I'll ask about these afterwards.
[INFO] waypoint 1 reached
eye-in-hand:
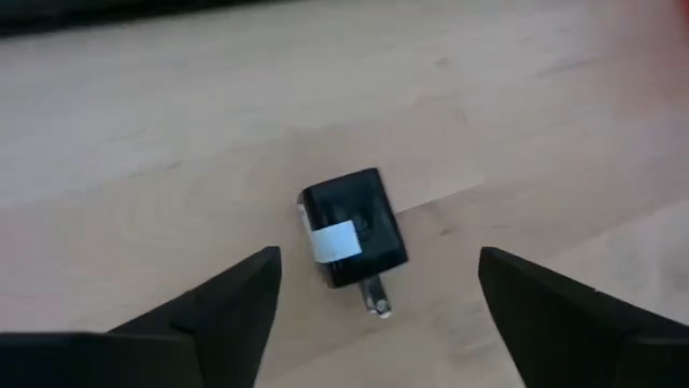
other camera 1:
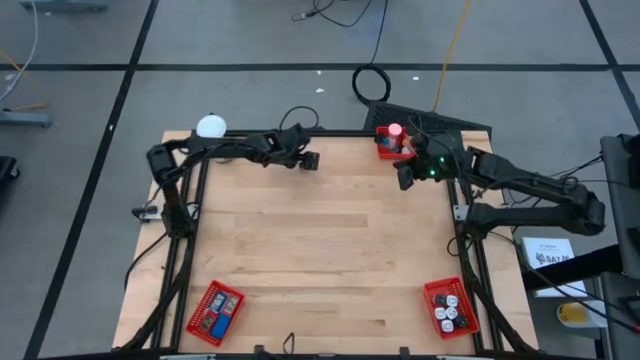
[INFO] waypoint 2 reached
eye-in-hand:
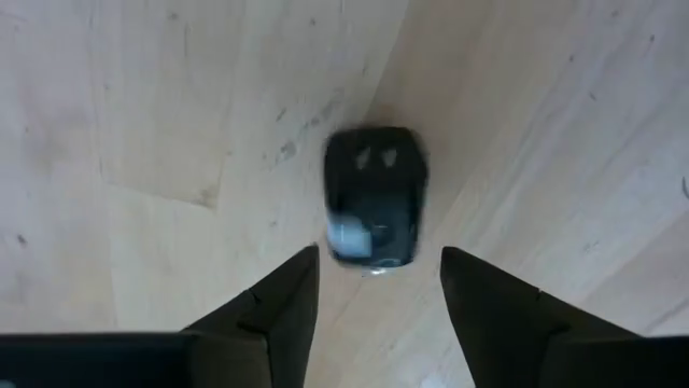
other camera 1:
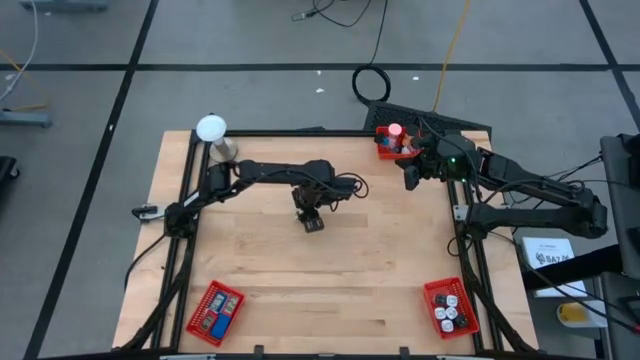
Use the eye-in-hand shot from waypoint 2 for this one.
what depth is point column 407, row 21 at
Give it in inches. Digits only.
4.2
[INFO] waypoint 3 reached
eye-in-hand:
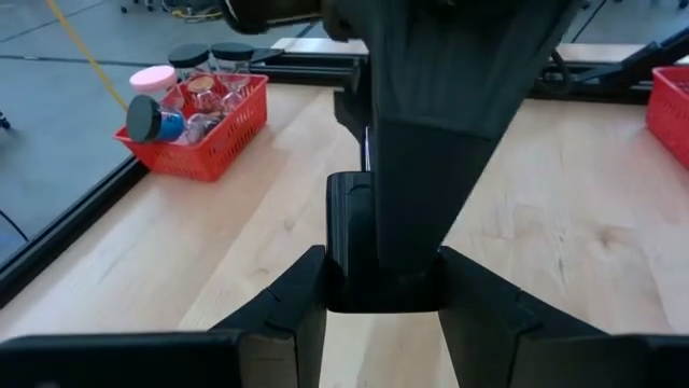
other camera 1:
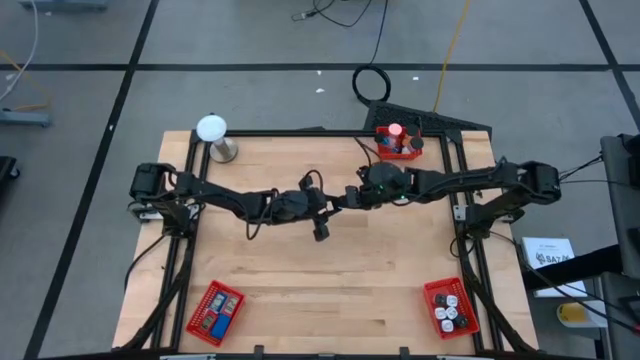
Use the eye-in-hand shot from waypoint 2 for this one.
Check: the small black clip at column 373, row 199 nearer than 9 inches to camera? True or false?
True
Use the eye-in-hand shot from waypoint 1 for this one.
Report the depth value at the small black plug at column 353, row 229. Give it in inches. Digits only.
4.9
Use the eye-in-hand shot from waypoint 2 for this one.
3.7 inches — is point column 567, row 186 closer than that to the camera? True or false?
False
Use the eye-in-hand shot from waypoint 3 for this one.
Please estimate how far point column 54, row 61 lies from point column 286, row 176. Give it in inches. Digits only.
157.6
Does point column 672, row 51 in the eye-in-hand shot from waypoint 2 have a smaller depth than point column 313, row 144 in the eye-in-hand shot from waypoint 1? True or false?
True
